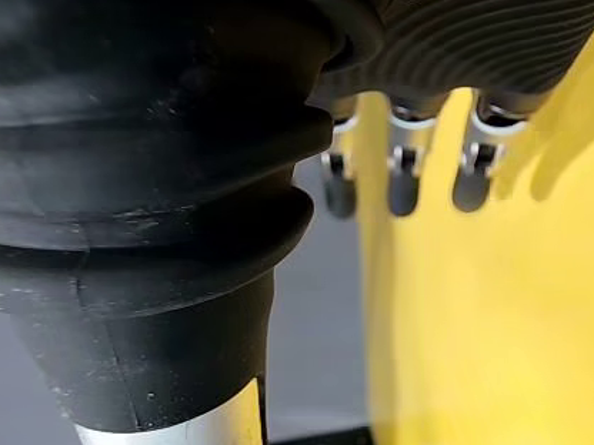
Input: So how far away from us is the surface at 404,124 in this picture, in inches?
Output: 5.7 inches or so.
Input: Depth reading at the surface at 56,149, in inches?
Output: 2.0 inches, roughly.
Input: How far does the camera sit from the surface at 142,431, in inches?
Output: Roughly 3.0 inches from the viewpoint.
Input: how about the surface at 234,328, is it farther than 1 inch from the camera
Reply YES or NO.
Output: YES
